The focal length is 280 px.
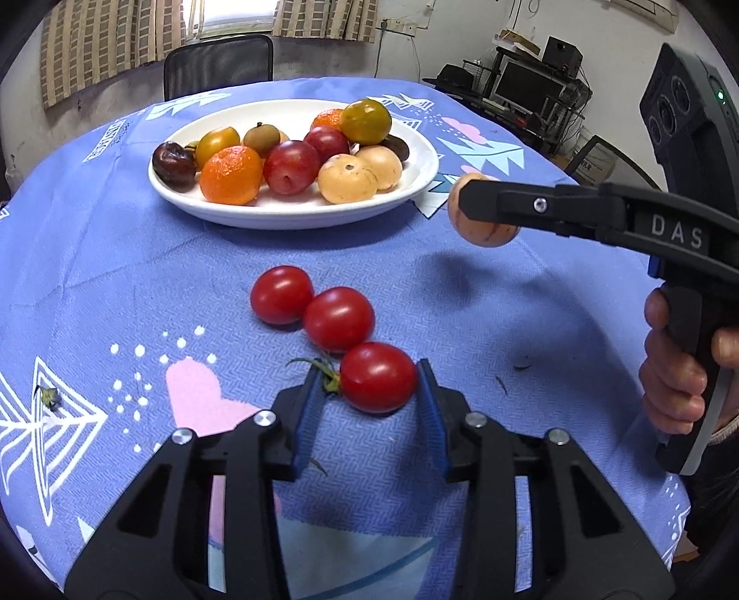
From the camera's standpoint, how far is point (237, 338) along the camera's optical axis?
0.423ft

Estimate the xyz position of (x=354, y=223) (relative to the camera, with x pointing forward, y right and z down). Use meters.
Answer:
(0.192, -0.010, -0.048)

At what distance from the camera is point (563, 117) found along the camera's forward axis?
3.316 feet

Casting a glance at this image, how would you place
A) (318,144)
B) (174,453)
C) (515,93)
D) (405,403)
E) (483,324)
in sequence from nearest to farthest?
(174,453)
(405,403)
(483,324)
(318,144)
(515,93)

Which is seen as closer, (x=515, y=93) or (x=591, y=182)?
(x=591, y=182)

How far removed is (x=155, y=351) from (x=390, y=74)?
5.391ft

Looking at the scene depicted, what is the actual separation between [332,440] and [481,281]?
0.450 feet

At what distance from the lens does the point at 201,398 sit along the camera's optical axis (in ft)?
0.350

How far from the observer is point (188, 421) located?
0.323ft

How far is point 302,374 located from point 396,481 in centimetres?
6.4

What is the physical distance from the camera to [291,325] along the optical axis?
0.140 metres

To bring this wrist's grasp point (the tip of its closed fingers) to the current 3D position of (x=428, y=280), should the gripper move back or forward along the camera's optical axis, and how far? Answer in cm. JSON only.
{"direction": "forward", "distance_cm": 4.3}

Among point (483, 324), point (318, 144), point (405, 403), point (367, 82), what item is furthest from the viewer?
point (367, 82)

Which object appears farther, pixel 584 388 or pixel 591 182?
pixel 591 182

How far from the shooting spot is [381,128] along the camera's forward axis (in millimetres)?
191

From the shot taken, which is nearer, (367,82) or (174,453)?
(174,453)

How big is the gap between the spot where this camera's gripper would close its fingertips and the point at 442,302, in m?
0.063

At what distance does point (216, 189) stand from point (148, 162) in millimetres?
170

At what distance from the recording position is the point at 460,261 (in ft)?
0.625

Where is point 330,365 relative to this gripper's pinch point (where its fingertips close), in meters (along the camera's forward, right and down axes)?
(-0.003, -0.018, -0.001)

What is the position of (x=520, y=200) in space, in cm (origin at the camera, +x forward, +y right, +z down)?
(9.6, 5.9, -3.6)

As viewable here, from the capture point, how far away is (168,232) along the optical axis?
0.519 feet

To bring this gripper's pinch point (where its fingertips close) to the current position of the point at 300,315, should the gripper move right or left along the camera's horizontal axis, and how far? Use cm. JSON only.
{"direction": "left", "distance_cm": 3.2}

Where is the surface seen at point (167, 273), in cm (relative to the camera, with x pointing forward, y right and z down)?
(14.1, -12.3, -1.2)

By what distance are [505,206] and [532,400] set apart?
0.106 m

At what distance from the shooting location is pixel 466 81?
1.142m

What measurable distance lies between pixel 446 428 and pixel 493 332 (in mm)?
98
